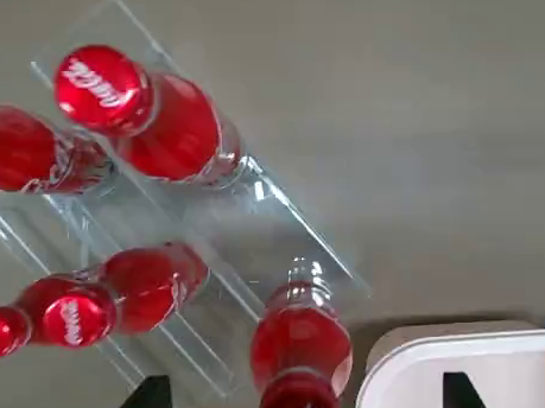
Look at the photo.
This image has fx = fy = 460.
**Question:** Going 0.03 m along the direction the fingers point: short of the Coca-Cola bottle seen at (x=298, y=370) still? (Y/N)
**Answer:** N.

